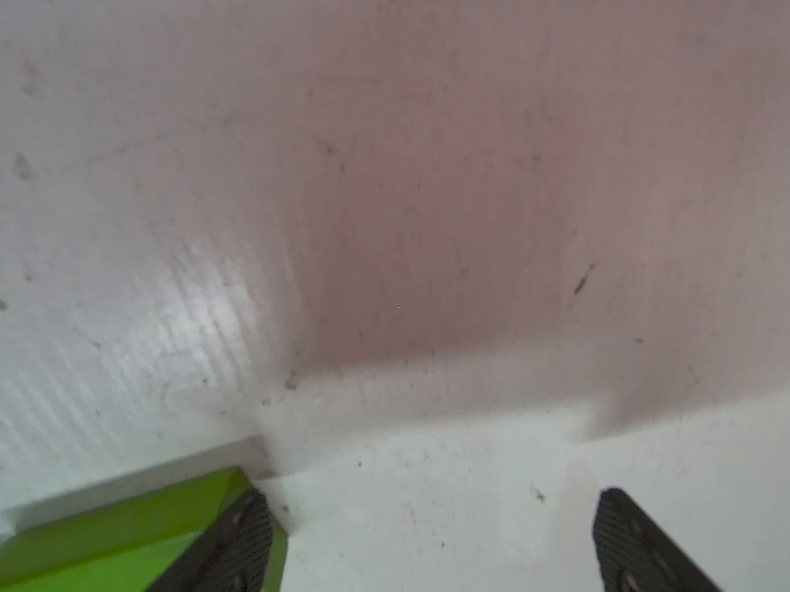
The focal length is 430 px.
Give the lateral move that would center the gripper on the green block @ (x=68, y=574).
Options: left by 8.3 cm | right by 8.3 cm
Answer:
left by 8.3 cm
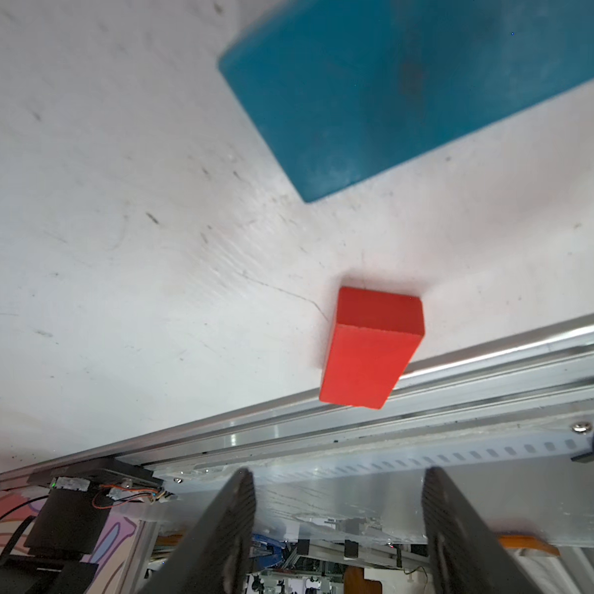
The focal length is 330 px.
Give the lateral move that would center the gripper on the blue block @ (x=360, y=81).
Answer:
right by 0.2 cm
